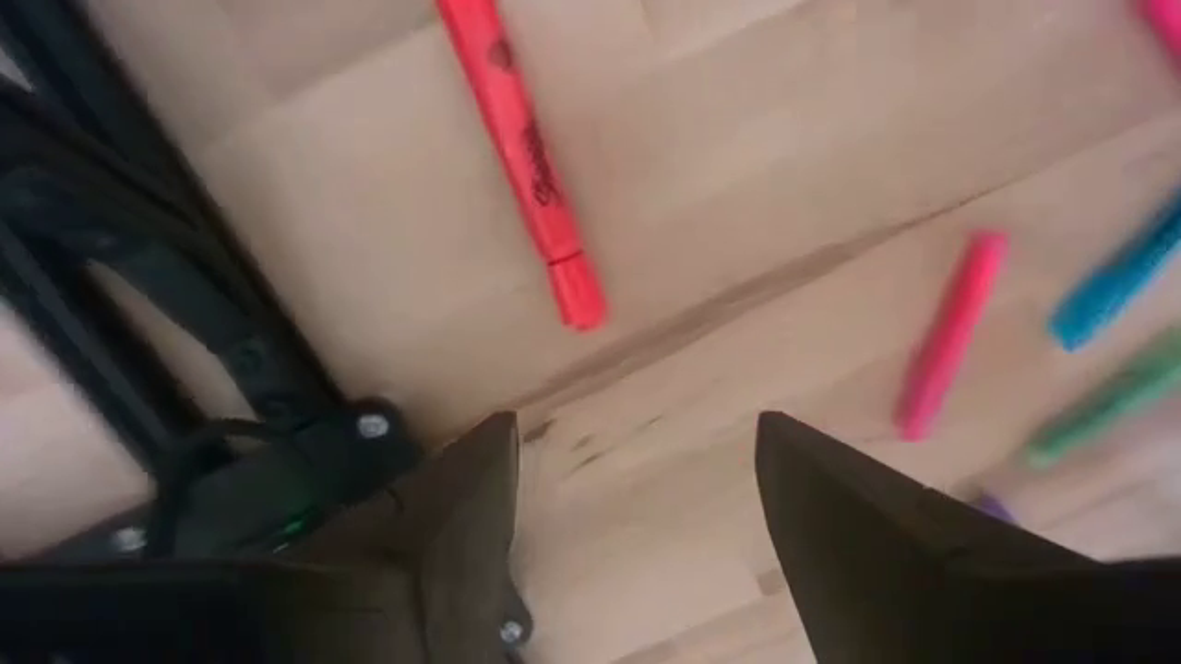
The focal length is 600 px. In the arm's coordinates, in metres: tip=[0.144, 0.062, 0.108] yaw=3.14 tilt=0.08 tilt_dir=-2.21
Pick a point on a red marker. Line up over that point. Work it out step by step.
Red marker: at (499, 65)
Where the gripper would land: (598, 295)
Offset right in the picture ≈ -0.033 m
Offset up in the picture ≈ 0.078 m
Picture right, in the arm's axes = (cos(yaw), sin(yaw)) = (cos(3.14), sin(3.14)) = (-1.000, 0.002)
Picture up, in the arm's axes = (-sin(yaw), cos(yaw)) = (-0.002, -1.000)
Move = offset right × picture right + offset up × picture up = -0.033 × (-1.000, 0.002) + 0.078 × (-0.002, -1.000) = (0.033, -0.078) m
Target = tip + move = (0.144, 0.062) + (0.033, -0.078) = (0.177, -0.016) m
Length of the move = √(0.033² + (-0.078)²) = 0.085 m
Lined up already (within 0.02 m)? 0.085 ≥ 0.02, so no
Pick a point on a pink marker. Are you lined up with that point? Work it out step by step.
Pink marker: at (942, 358)
Where the gripper would land: (598, 295)
Offset right in the picture ≈ 0.141 m
Offset up in the picture ≈ -0.029 m
Picture right, in the arm's axes = (cos(yaw), sin(yaw)) = (cos(3.14), sin(3.14)) = (-1.000, 0.002)
Picture up, in the arm's axes = (-sin(yaw), cos(yaw)) = (-0.002, -1.000)
Move = offset right × picture right + offset up × picture up = 0.141 × (-1.000, 0.002) + (-0.029) × (-0.002, -1.000) = (-0.141, 0.029) m
Target = tip + move = (0.144, 0.062) + (-0.141, 0.029) = (0.003, 0.091) m
Length of the move = √((-0.141)² + 0.029²) = 0.144 m
Lined up (within 0.02 m)? 0.144 ≥ 0.02, so no
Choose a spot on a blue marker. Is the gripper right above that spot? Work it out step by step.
Blue marker: at (1089, 310)
Where the gripper would land: (598, 295)
Offset right in the picture ≈ 0.200 m
Offset up in the picture ≈ -0.009 m
Picture right, in the arm's axes = (cos(yaw), sin(yaw)) = (cos(3.14), sin(3.14)) = (-1.000, 0.002)
Picture up, in the arm's axes = (-sin(yaw), cos(yaw)) = (-0.002, -1.000)
Move = offset right × picture right + offset up × picture up = 0.200 × (-1.000, 0.002) + (-0.009) × (-0.002, -1.000) = (-0.200, 0.009) m
Target = tip + move = (0.144, 0.062) + (-0.200, 0.009) = (-0.056, 0.071) m
Length of the move = √((-0.200)² + 0.009²) = 0.200 m
Lined up (within 0.02 m)? 0.200 ≥ 0.02, so no
